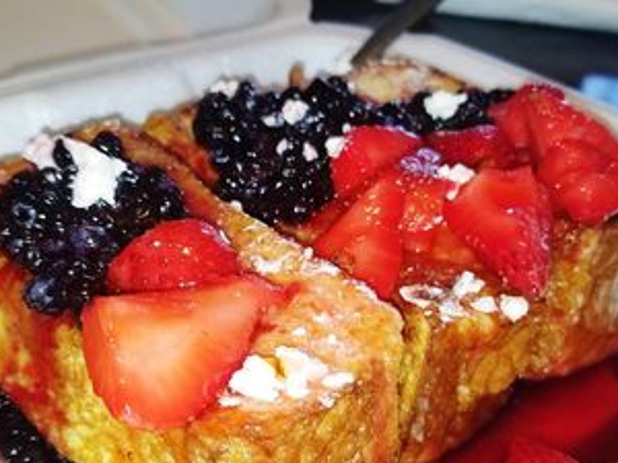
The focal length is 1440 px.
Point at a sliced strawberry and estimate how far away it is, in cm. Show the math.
Position in the image: (172, 346)
Edges: (93, 383), (281, 295)
Size in pixels = sqrt((281 - 93)^2 + (383 - 295)^2) = 208 px
True size: about 3.7 cm
Distance = focal length * true size / size in pixels = 1440 * 3.7 / 208 = 25.6 cm
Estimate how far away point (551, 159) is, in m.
0.33
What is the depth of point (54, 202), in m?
0.29
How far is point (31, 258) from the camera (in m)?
0.29
